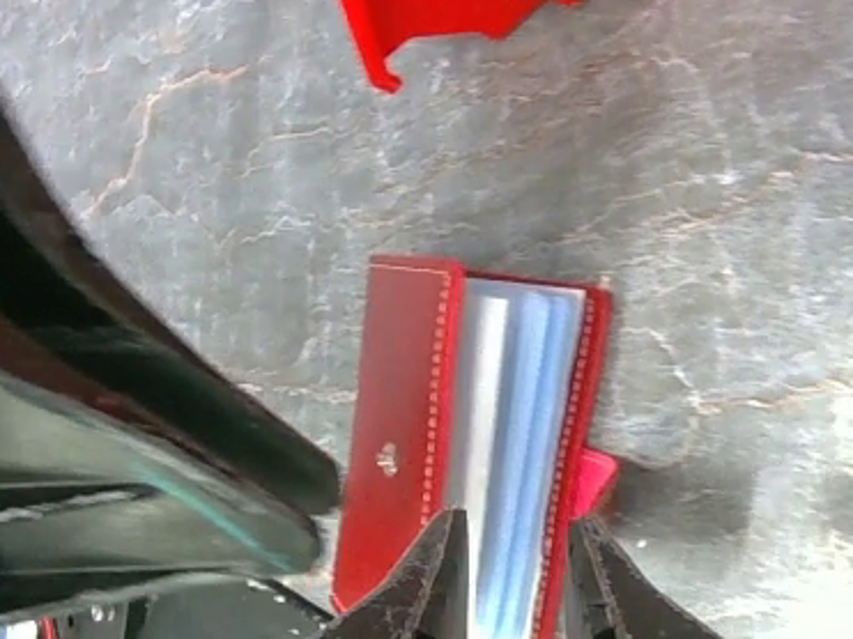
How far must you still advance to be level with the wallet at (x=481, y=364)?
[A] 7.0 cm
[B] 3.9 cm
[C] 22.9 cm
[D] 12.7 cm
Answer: A
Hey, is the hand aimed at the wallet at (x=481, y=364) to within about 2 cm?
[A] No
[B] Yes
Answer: A
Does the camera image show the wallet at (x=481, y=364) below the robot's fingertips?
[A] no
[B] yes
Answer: A
